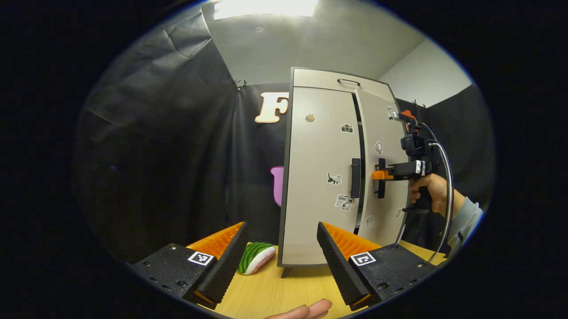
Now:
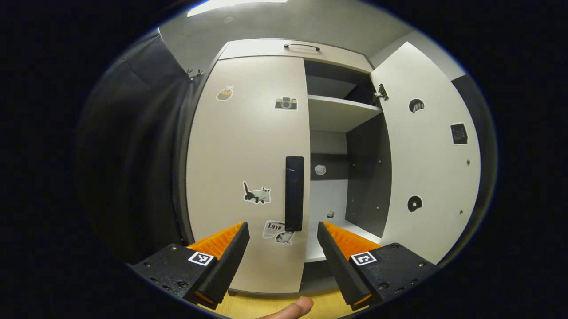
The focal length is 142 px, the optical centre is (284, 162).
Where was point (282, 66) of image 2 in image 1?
[340, 99]
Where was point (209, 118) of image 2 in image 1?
[302, 133]
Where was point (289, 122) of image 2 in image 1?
[350, 142]
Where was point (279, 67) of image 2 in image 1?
[338, 99]
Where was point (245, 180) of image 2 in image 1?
[328, 171]
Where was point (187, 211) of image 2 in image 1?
[286, 192]
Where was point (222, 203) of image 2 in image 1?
[313, 184]
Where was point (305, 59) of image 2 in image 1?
[352, 94]
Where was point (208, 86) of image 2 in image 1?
[295, 108]
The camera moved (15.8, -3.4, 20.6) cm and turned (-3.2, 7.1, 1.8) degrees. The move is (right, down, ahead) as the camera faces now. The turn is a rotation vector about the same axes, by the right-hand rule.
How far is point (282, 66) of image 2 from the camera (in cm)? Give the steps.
In image 1: (340, 99)
Lens distortion: too large to triangulate
Depth by eye ~ 28.8 cm
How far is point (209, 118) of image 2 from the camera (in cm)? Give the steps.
In image 1: (302, 133)
Lens distortion: too large to triangulate
Depth by eye ~ 25.7 cm
